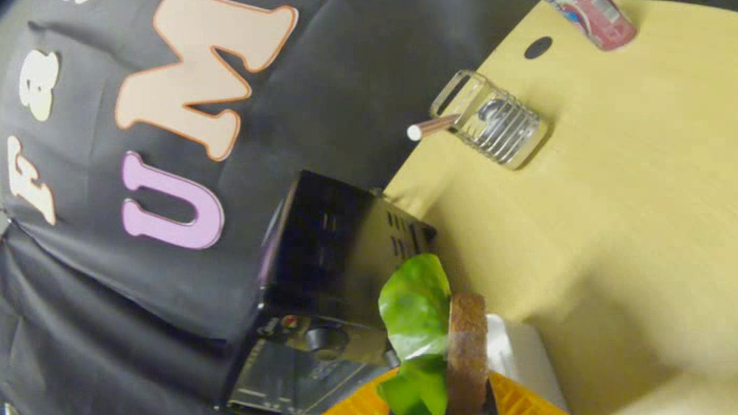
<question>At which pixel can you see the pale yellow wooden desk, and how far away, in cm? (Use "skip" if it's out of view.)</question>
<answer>column 714, row 210, 14.6 cm</answer>
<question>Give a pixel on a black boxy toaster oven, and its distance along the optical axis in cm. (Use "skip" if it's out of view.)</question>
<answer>column 327, row 296, 24.5 cm</answer>
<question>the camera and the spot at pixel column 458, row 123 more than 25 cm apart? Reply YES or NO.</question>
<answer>YES.</answer>
